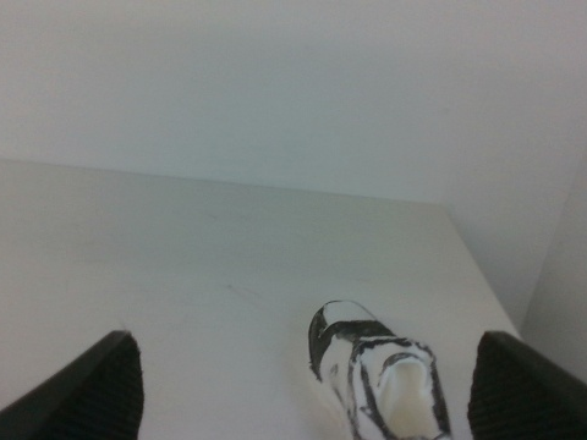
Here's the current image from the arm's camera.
From the camera, how far is the spot at pixel (x=552, y=67), in millimeters?
Answer:
606
From the camera, how far is the spot at pixel (x=508, y=227), in millimeters?
Answer:
685
From the camera, how far is the spot at pixel (x=399, y=252), in millimeters?
Answer:
550
From the camera, how far is the shoe at (x=376, y=372), in millimeters?
Answer:
273
From the camera, how far is the spot at pixel (x=208, y=226), in millimeters?
Answer:
554
From the camera, how far is the spot at pixel (x=237, y=43), in millimeters?
Answer:
586
